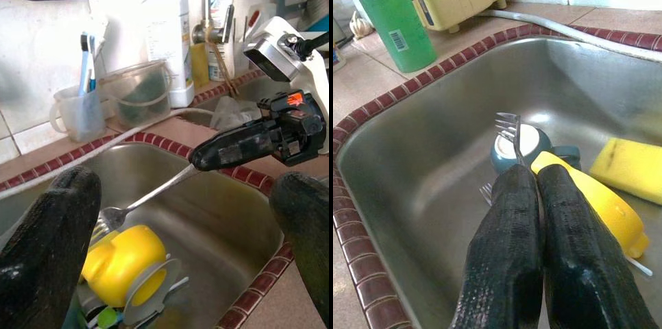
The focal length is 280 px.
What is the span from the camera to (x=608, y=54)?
1.004 feet

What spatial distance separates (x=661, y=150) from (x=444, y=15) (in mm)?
359

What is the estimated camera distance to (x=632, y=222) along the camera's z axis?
230 millimetres

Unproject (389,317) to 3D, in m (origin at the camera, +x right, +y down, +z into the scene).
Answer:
(-0.058, 0.082, 0.154)

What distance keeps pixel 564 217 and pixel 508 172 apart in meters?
0.031

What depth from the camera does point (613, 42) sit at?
0.971 feet

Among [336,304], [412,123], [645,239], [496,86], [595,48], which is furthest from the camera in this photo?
[496,86]

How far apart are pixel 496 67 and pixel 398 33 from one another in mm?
139

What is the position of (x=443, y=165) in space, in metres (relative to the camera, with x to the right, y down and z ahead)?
(-0.082, 0.001, 0.428)

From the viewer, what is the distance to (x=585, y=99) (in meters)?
0.379

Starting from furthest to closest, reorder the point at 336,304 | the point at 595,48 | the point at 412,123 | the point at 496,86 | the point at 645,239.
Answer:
the point at 496,86, the point at 412,123, the point at 595,48, the point at 645,239, the point at 336,304

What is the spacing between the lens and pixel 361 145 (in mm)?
342

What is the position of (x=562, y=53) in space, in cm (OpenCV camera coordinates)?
(8.8, -15.0, 36.4)

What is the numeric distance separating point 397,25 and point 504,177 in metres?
0.347

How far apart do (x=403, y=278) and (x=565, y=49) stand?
32.1cm

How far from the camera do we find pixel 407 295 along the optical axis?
17.6cm

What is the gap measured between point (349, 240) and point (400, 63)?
27.4 cm

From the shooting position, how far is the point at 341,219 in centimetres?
22.0

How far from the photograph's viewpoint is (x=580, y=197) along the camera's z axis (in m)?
0.073

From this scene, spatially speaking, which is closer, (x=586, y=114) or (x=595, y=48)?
(x=595, y=48)

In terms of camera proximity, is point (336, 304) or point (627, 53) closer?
point (336, 304)

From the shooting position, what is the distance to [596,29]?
32.8cm

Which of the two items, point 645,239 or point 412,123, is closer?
point 645,239
